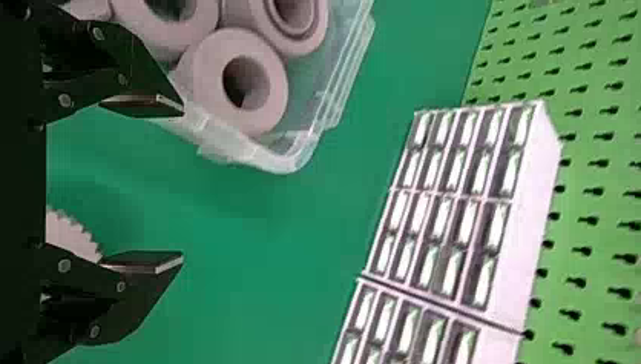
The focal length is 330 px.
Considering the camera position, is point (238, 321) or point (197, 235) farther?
point (238, 321)

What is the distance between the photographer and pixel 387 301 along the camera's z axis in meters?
0.520

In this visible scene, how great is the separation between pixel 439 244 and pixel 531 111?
0.798 feet

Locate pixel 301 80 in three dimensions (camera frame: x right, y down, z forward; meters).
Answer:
(-0.021, -0.113, 0.369)

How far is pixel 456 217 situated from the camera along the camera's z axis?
0.505 meters

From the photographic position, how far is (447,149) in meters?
0.564

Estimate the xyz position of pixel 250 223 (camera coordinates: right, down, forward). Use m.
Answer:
(-0.091, 0.054, 0.435)

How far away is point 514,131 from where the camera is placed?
1.628ft

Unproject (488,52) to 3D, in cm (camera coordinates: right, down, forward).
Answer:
(39.9, -30.6, 77.9)

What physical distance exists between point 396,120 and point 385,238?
0.722 ft

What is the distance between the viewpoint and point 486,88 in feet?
2.441

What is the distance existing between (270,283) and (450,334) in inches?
9.92

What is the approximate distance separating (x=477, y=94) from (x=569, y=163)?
10.23 inches

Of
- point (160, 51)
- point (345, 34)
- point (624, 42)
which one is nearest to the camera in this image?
point (160, 51)

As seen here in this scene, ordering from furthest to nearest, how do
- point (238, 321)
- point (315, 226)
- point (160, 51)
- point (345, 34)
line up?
1. point (315, 226)
2. point (238, 321)
3. point (345, 34)
4. point (160, 51)

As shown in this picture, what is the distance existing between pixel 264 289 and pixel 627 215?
21.50 inches

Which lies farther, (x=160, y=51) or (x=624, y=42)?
(x=624, y=42)

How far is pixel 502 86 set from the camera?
2.351ft

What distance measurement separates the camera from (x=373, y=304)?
536 millimetres

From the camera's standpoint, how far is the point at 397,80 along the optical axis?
2.024ft

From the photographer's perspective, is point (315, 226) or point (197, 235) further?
point (315, 226)

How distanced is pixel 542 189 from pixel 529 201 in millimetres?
57

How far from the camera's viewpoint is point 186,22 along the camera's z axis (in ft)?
1.015
